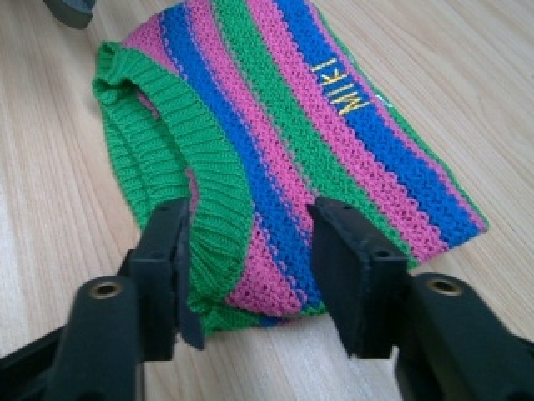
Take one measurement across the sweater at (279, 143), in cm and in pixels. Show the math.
True size ≈ 12.2 cm
Edge pixels: (136, 215), (381, 92)
Size in the image = √((381 - 136)² + (215 - 92)²) = 274 px
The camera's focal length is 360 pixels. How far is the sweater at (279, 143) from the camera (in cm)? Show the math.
Distance from the camera = focal length × true size / size in the image = 360 × 12.2 / 274 = 16.0 cm
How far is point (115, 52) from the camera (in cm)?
17.8
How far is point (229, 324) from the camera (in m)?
0.13
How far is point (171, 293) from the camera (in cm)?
7.0
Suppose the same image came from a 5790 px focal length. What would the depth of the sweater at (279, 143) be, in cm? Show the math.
Distance from the camera = focal length × true size / size in the image = 5790 × 12.2 / 274 = 257.8 cm
